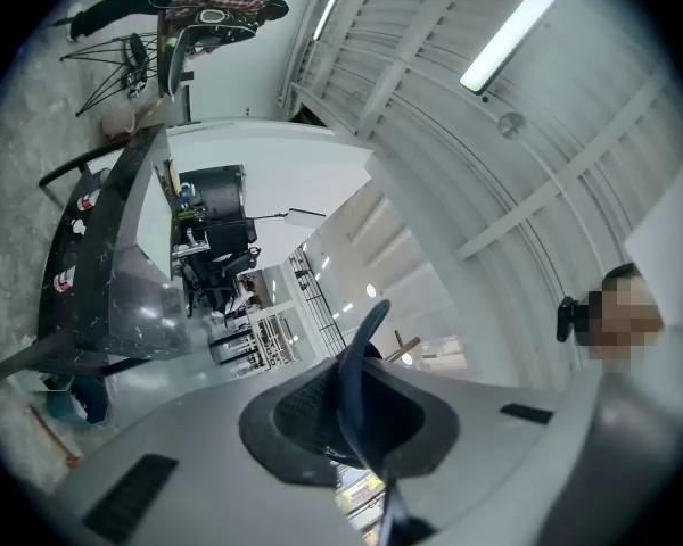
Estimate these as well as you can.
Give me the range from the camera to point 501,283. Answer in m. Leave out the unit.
1.20

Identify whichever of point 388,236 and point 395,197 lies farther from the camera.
point 388,236

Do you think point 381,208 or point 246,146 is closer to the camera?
point 246,146

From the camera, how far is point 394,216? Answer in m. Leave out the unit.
5.57

